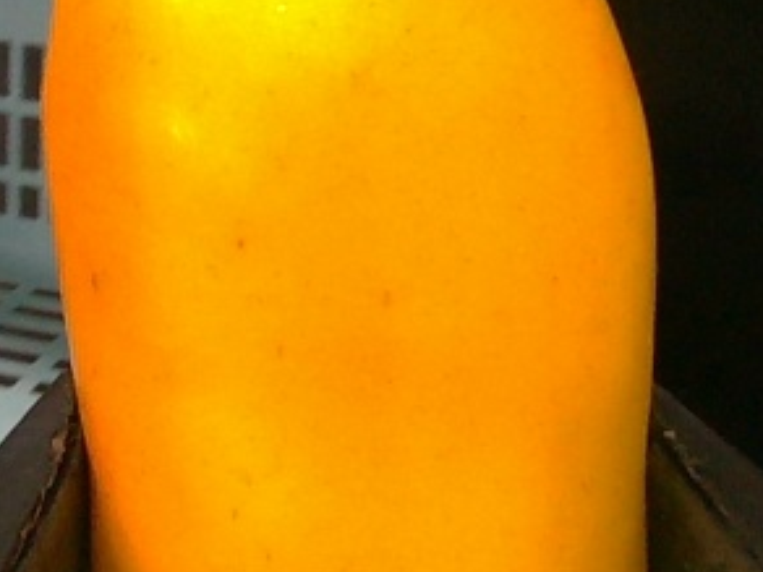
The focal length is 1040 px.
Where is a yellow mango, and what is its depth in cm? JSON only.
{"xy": [346, 129], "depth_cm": 6.9}
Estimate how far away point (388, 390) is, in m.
0.07
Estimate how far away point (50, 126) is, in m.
0.08
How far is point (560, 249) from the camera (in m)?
0.07
